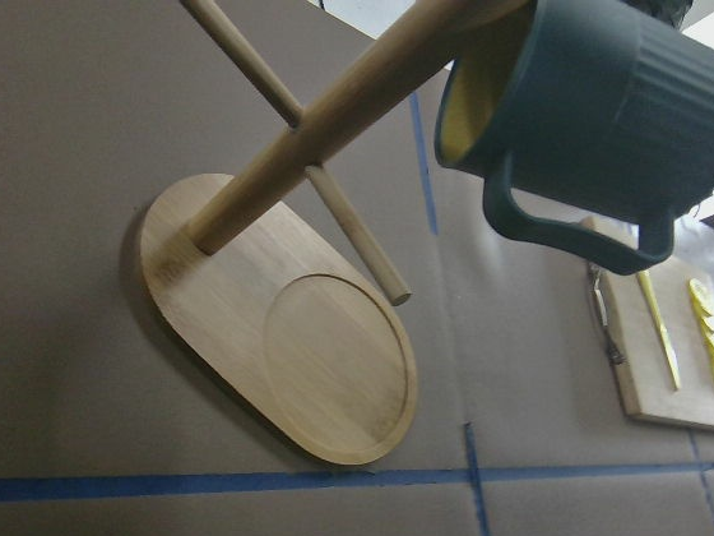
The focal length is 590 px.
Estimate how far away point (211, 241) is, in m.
0.34
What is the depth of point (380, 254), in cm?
25.3
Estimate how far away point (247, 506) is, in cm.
32.6
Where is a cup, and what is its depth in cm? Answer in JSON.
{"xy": [579, 102], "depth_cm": 21.2}
